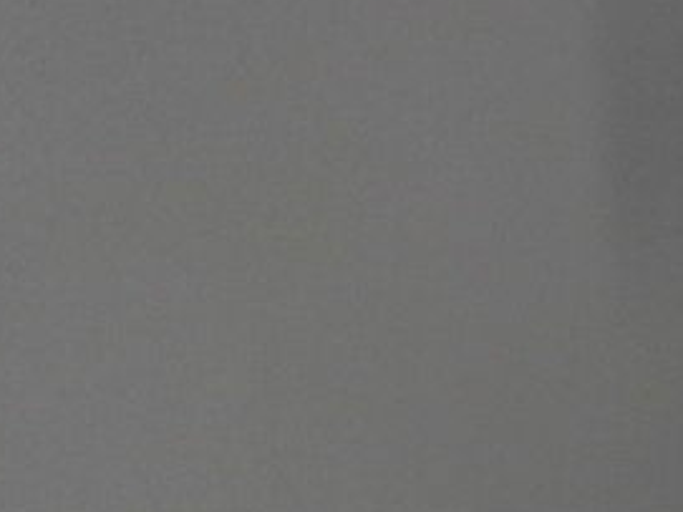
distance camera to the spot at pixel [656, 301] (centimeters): 31
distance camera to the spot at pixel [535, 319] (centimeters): 31
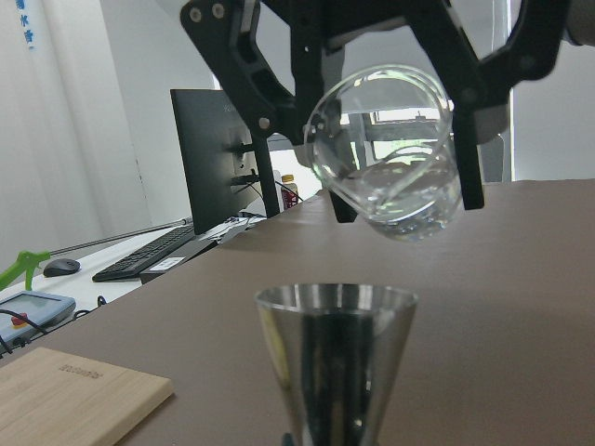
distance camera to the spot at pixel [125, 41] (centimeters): 228
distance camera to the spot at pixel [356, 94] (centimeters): 15
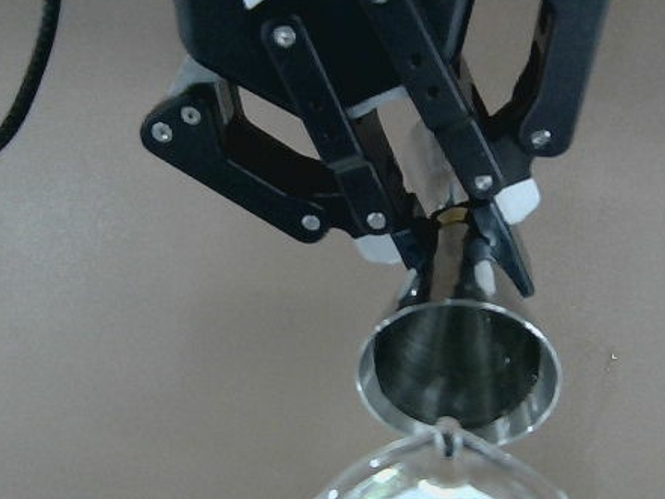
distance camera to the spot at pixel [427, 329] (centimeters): 16
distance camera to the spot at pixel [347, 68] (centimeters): 15
